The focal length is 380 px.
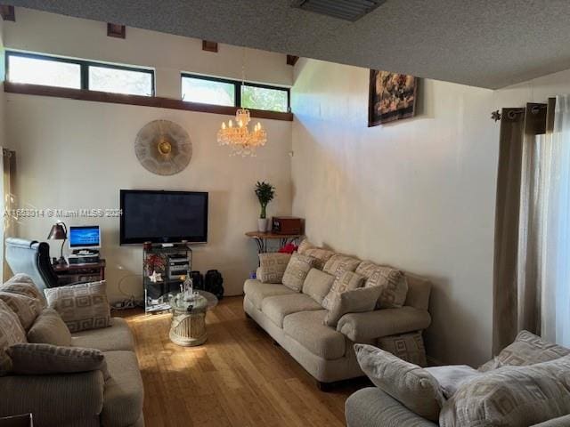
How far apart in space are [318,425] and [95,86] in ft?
16.0

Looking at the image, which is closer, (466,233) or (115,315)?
(466,233)

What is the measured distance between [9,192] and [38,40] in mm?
1960

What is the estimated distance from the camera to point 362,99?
4.43m

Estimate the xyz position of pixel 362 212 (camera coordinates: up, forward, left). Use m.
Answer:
(0.02, 4.43, -0.90)

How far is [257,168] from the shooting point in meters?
6.06

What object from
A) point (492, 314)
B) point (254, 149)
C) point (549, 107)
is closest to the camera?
point (549, 107)

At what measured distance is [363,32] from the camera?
1857 mm

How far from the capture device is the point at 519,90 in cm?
267

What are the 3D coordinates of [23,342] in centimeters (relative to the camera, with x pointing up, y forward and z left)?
(-73, 215, 148)

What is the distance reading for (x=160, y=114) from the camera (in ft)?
17.7

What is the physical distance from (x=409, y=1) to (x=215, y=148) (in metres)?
4.49

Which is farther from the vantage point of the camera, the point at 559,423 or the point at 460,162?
the point at 460,162

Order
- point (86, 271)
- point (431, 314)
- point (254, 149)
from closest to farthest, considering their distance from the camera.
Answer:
1. point (431, 314)
2. point (86, 271)
3. point (254, 149)

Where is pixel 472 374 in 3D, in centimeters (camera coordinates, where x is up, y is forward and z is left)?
(-87, 205, -102)

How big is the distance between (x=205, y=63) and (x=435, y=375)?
5.19 m

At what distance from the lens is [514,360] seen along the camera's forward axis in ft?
6.74

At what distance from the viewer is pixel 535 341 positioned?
83.1 inches

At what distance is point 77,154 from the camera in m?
4.98

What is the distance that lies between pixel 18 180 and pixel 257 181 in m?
3.18

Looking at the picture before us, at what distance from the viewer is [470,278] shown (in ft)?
10.1

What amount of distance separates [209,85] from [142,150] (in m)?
1.46

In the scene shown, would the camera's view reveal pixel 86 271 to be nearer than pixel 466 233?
No
